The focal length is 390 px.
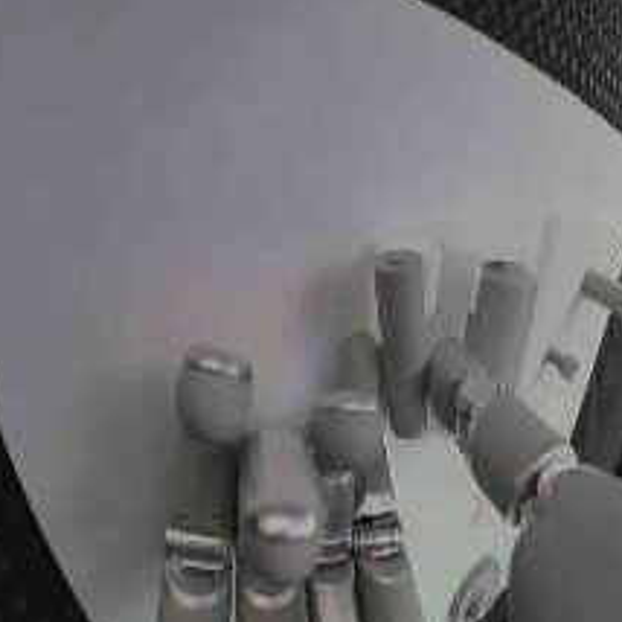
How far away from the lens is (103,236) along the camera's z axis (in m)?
0.089

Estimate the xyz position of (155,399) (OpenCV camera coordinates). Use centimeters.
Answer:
(-4.3, 1.7, 10.4)

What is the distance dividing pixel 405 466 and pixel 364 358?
0.066 meters

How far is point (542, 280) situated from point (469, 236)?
67 millimetres

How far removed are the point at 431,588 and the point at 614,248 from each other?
0.250m

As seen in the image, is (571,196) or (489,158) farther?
(571,196)

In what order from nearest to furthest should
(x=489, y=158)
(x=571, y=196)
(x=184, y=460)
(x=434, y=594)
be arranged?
(x=184, y=460) < (x=489, y=158) < (x=571, y=196) < (x=434, y=594)

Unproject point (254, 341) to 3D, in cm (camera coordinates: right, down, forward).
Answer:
(-1.6, 0.7, 11.5)

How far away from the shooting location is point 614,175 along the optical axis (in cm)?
20.4

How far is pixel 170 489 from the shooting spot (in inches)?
4.37

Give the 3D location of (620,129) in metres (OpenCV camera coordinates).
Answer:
(0.195, -0.116, 0.205)

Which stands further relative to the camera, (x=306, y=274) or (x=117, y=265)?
(x=306, y=274)

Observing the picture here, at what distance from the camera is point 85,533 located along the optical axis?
0.324ft

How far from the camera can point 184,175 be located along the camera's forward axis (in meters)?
0.095

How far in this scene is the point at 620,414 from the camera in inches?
17.72

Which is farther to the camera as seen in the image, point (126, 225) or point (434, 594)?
point (434, 594)

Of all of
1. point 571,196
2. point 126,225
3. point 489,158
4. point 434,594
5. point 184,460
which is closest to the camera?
point 126,225

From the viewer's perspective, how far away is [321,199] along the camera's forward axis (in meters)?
0.115

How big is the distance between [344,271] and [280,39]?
58 mm

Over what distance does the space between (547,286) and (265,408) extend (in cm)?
16.1

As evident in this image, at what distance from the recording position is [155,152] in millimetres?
91

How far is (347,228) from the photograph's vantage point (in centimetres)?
12.2
